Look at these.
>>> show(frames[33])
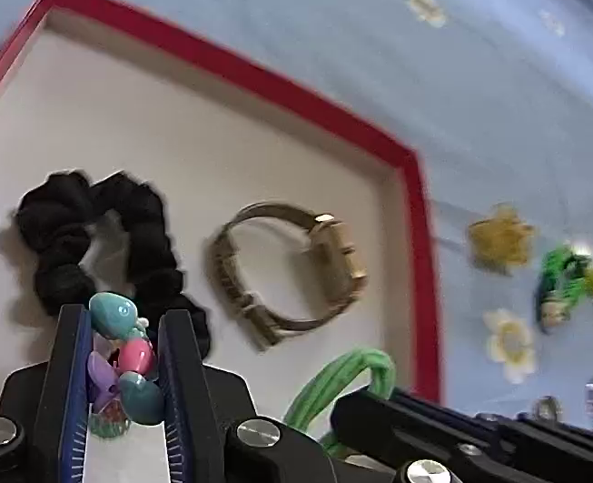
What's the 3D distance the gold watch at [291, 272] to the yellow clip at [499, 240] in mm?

154

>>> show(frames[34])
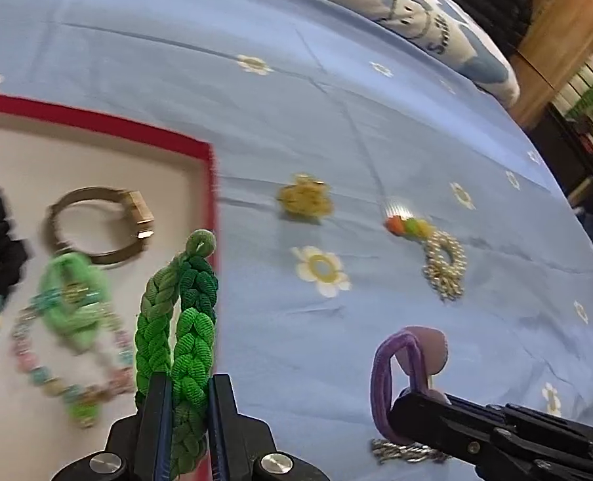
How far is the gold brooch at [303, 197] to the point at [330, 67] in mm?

350

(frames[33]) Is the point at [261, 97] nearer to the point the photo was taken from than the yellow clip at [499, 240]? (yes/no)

yes

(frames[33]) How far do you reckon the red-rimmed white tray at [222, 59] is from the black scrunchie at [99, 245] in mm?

118

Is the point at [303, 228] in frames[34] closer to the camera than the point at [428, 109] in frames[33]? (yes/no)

yes

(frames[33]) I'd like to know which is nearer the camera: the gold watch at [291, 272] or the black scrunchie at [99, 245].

black scrunchie

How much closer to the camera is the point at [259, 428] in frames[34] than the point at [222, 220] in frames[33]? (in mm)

149

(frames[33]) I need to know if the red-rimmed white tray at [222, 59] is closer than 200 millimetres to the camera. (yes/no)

no

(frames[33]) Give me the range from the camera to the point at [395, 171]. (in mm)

311

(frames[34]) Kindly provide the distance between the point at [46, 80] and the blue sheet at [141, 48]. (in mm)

129

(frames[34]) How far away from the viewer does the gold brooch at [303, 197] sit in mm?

328

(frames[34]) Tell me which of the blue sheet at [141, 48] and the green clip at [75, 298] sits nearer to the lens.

green clip

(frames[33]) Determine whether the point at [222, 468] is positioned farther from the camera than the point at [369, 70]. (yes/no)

no

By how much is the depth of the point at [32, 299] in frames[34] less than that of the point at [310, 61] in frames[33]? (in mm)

160

